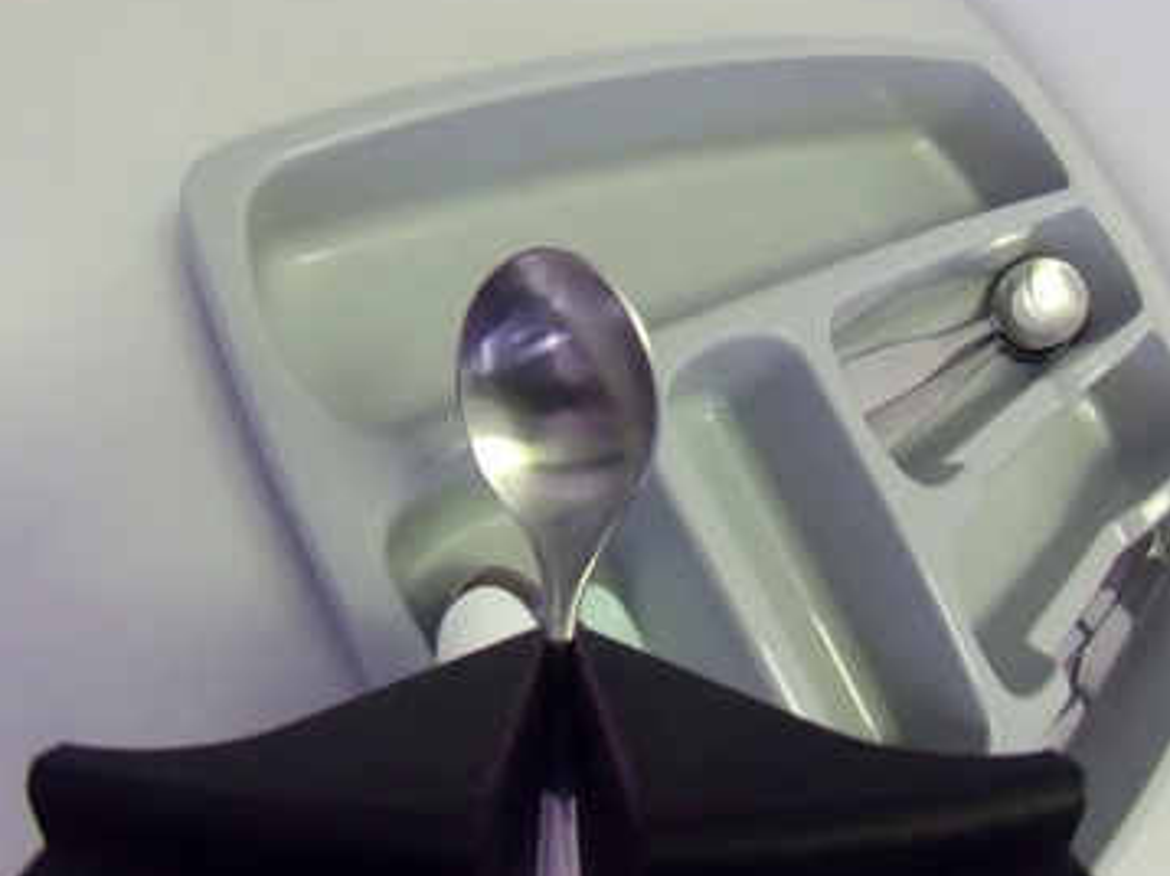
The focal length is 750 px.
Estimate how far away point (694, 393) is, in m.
0.18
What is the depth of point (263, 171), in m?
0.15
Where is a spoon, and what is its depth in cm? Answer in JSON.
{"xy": [557, 384], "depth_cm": 9.0}
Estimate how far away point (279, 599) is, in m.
0.15
